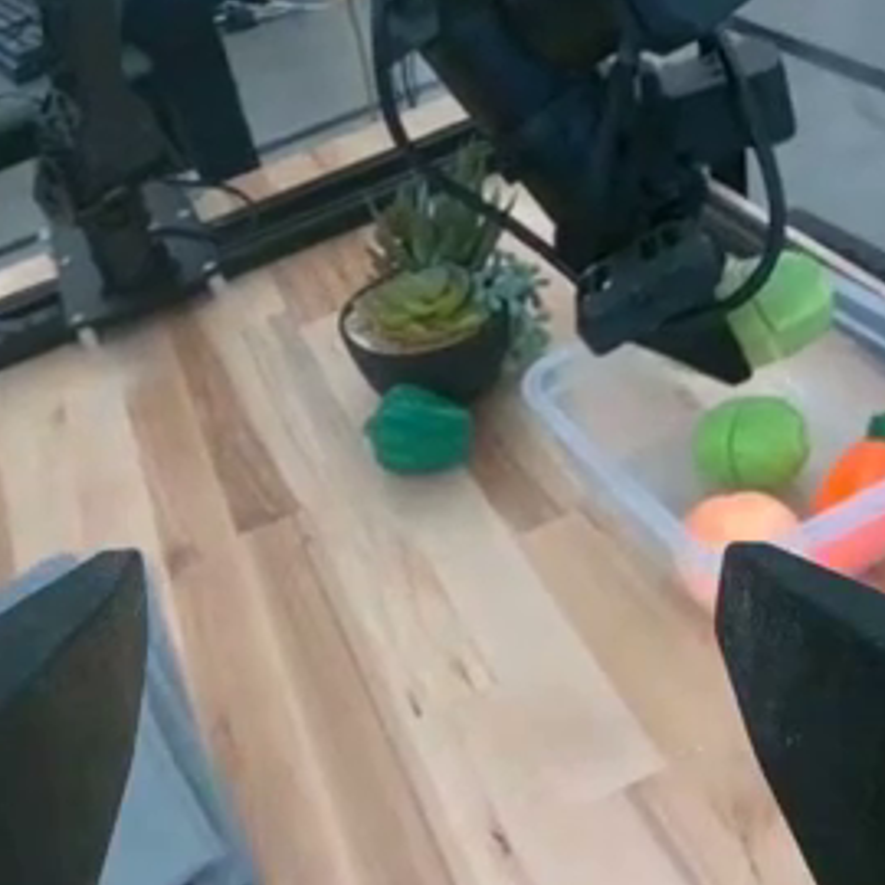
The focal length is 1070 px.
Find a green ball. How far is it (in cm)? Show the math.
Pixel: (748, 440)
Edge pixels: (693, 442), (807, 442)
Span in pixels = 807 - 693 = 114 px
Physical span: about 5.2 cm
Distance = focal length * physical span / span in pixels = 1070 * 5.2 / 114 = 48.8 cm
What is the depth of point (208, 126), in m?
1.210
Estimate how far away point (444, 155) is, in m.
0.883
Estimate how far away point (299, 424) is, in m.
0.666
